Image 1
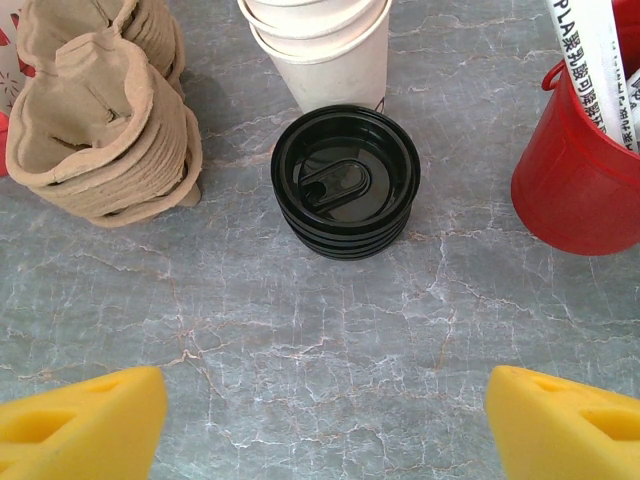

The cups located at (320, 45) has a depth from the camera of 23.5 cm.
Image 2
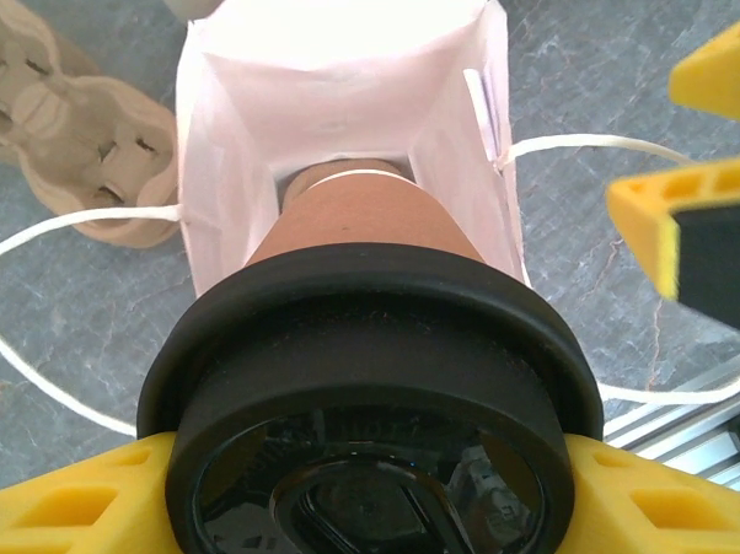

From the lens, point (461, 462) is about 7.4 cm away.
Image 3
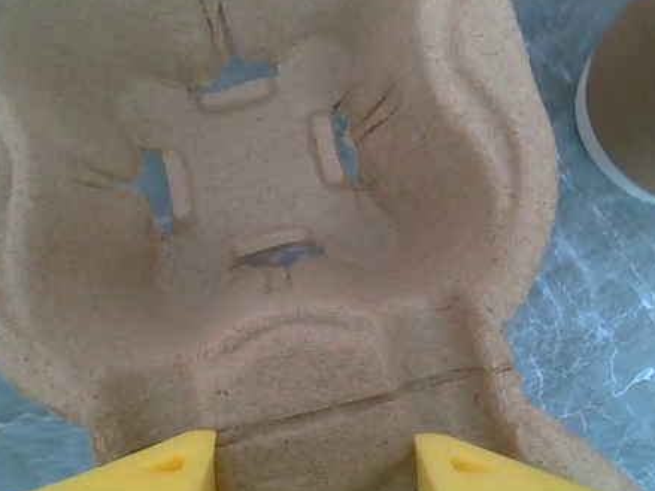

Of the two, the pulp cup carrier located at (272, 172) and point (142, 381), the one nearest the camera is point (142, 381).
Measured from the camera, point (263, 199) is 13.9 cm away.
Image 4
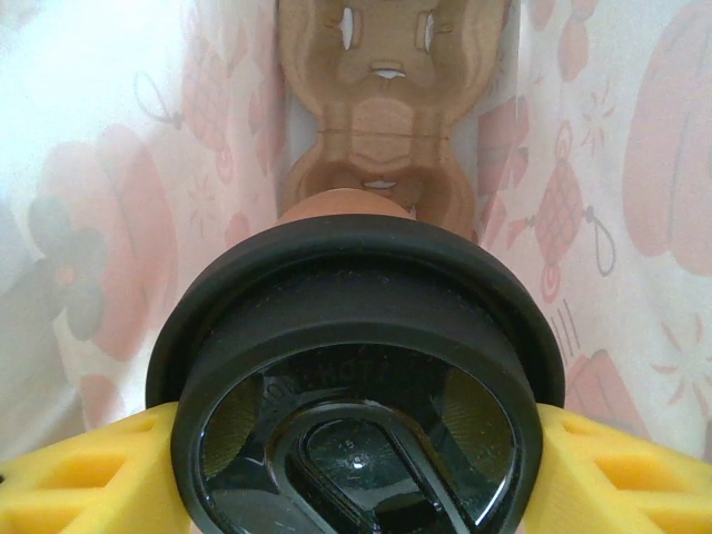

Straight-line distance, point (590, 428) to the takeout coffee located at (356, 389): 4.4 cm.
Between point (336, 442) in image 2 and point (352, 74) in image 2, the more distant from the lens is point (352, 74) in image 2.
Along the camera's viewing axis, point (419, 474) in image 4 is 8.0 cm out.
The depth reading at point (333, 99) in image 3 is 13.9 cm.
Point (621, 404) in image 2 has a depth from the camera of 43.3 cm.
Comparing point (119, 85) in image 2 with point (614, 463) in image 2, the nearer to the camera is point (614, 463) in image 2.
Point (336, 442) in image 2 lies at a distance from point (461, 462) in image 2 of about 2.0 cm.
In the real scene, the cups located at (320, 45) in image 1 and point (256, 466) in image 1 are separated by 27.2 cm, point to point.
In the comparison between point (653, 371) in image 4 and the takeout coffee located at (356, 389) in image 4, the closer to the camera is the takeout coffee located at (356, 389) in image 4.
